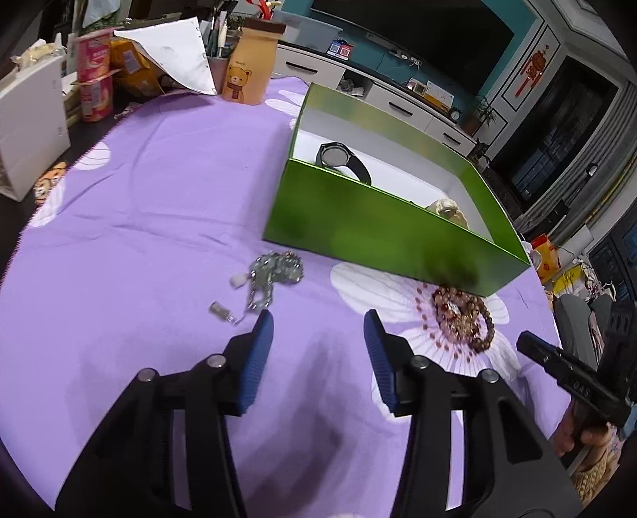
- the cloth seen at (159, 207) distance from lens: 0.159 meters
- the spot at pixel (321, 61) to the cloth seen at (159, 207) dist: 1.754 meters
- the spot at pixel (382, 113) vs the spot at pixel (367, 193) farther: the spot at pixel (382, 113)
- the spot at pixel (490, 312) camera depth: 0.239 meters
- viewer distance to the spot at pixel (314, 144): 0.292 meters
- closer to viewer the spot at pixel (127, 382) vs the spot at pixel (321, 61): the spot at pixel (127, 382)
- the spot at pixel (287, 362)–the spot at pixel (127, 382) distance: 0.098 meters
